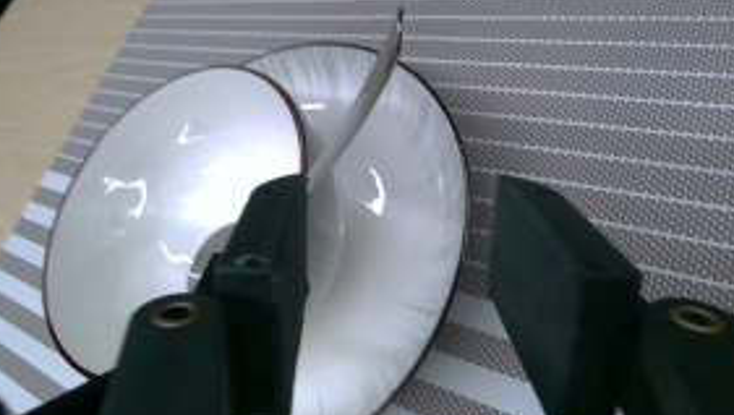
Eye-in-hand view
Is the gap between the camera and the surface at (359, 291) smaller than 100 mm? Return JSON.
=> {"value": false}
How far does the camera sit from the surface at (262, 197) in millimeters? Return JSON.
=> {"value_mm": 90}
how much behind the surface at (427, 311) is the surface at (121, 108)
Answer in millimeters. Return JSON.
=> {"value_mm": 156}
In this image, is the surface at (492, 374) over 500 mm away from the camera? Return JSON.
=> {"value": false}
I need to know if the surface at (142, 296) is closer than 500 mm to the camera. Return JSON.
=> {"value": true}
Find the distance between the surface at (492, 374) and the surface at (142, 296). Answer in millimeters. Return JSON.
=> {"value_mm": 133}
